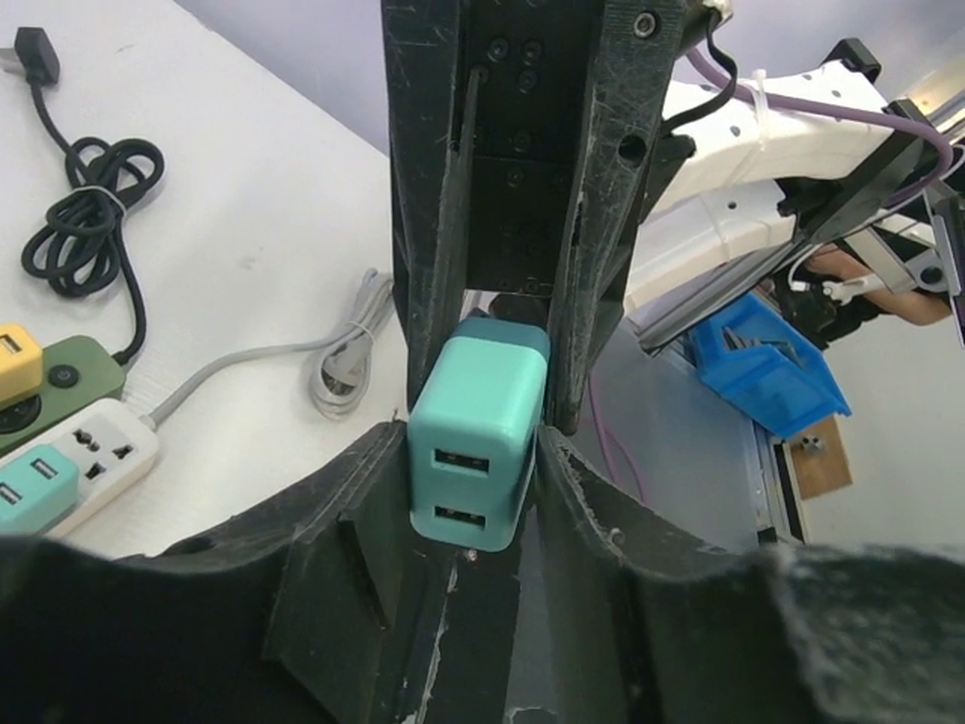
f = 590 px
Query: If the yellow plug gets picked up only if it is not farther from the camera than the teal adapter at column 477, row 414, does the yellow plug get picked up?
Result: no
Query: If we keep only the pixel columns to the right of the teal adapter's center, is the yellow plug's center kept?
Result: no
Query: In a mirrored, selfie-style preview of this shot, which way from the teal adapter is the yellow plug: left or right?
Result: right
